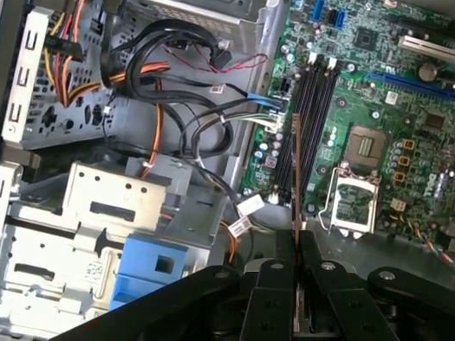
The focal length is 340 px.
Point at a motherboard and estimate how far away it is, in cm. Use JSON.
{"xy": [388, 80], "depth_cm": 35.9}
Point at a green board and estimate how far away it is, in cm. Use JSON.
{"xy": [393, 109], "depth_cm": 36.8}
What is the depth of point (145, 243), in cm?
21.0
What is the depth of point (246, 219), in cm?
33.5
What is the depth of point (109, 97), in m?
0.335
